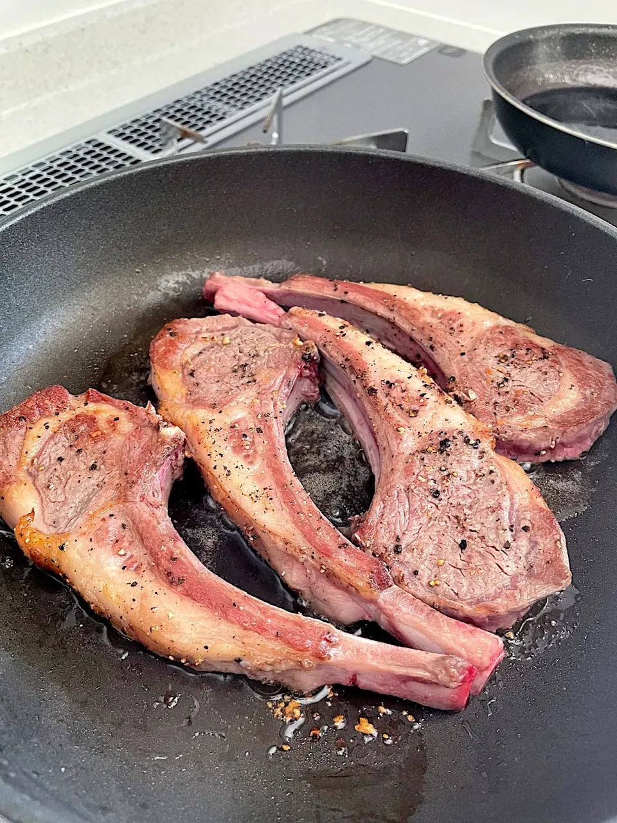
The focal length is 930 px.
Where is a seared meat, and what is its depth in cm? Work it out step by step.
Pixel: (262, 479)
Endpoints: (170, 325), (473, 690)
Span in the image = √((473 - 170)² + (690 - 325)²) = 474 px
Physical span ≈ 14.0 cm
Distance = focal length × physical span / span in the image = 930 × 14.0 / 474 = 27.5 cm
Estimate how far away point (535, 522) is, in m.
0.265
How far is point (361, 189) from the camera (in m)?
0.346
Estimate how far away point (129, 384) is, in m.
0.311
